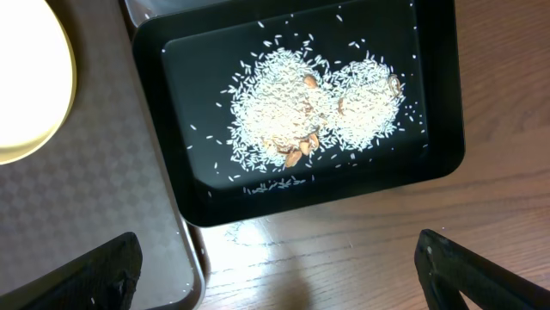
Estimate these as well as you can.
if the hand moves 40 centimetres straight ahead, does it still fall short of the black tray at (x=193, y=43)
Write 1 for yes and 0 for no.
0

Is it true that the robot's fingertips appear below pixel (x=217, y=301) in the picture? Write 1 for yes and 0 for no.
0

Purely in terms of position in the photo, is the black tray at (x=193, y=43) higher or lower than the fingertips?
higher

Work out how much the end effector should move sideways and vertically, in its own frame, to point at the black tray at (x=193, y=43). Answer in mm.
left 77 millimetres, then up 56 millimetres

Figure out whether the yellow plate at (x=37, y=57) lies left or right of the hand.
left

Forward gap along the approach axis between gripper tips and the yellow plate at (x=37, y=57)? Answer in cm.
20.1 centimetres

